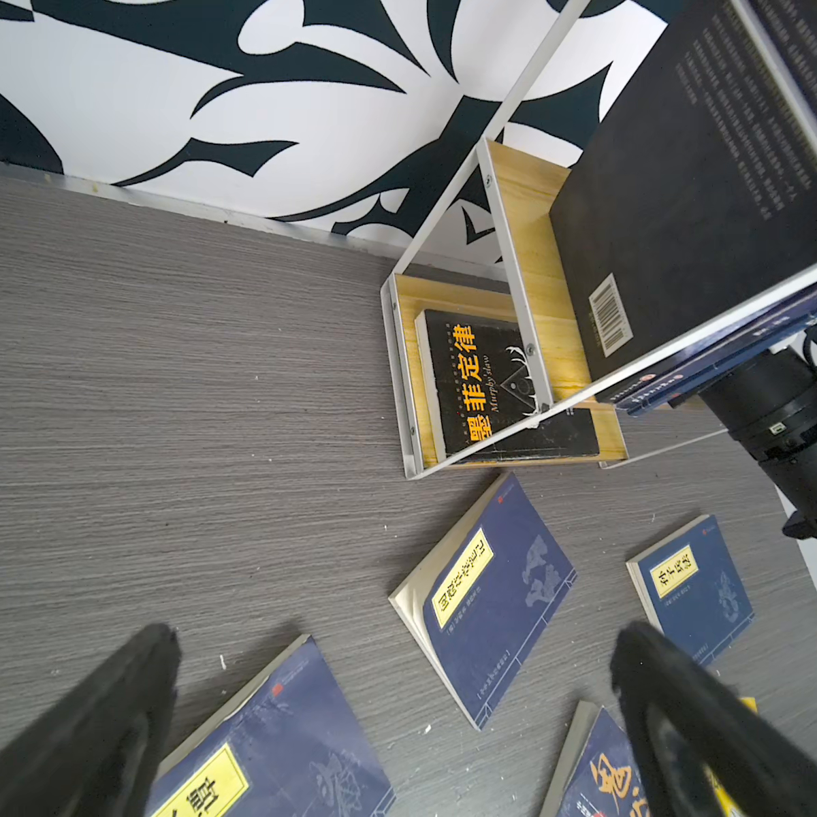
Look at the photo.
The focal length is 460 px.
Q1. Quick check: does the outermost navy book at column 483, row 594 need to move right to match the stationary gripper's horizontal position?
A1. No.

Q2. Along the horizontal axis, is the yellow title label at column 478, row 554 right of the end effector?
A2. Yes.

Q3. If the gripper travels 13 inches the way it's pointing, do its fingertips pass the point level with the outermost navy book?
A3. Yes.

